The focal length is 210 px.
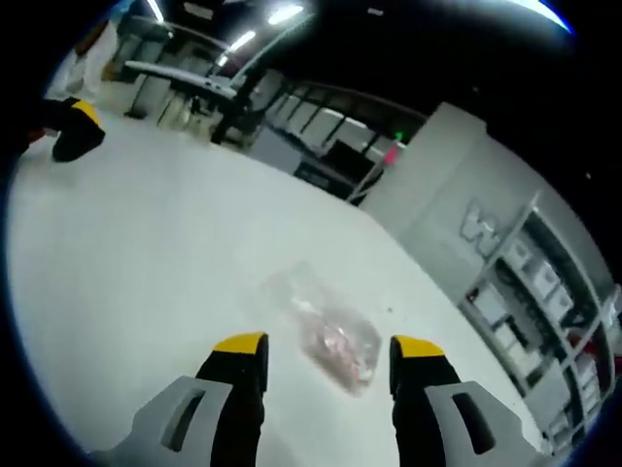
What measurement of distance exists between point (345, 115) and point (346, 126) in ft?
0.809

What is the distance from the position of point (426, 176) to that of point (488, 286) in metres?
1.178

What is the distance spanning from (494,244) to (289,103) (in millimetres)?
4242

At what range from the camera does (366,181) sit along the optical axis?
211.1cm

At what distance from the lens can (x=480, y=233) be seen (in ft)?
4.785

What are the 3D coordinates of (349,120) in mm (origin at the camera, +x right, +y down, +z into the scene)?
(414, -1879, 2801)

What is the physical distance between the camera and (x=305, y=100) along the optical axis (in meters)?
3.323

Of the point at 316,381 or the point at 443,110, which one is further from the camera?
the point at 443,110

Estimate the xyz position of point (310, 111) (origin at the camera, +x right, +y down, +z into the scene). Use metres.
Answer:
(-0.230, -2.378, 3.247)

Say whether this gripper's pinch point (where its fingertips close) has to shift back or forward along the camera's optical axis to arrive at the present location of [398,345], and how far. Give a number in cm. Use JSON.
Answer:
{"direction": "back", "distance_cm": 4.3}

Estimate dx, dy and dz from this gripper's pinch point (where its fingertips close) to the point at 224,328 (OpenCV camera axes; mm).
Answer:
(-78, 5, -9)

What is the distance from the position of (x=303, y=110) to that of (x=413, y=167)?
2.637m

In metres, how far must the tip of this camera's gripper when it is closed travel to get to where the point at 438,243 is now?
1.891

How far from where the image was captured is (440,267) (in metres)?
1.673

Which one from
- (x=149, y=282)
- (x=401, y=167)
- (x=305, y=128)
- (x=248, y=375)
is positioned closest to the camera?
(x=248, y=375)

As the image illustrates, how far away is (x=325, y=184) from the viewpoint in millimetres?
1831

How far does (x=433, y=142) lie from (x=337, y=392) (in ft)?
7.344

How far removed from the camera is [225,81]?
0.319 metres

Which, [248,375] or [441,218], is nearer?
[248,375]

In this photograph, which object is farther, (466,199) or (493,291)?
(466,199)

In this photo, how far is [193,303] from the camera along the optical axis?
0.117 metres

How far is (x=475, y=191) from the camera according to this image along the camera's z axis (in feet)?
4.883

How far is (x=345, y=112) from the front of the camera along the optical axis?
2841 mm

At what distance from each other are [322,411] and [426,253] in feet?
6.319

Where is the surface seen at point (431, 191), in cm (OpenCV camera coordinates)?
(104.8, -47.1, 173.5)

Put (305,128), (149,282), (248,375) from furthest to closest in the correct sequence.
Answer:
(305,128) > (149,282) > (248,375)

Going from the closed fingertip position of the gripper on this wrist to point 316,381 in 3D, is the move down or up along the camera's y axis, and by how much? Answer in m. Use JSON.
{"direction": "down", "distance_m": 0.042}
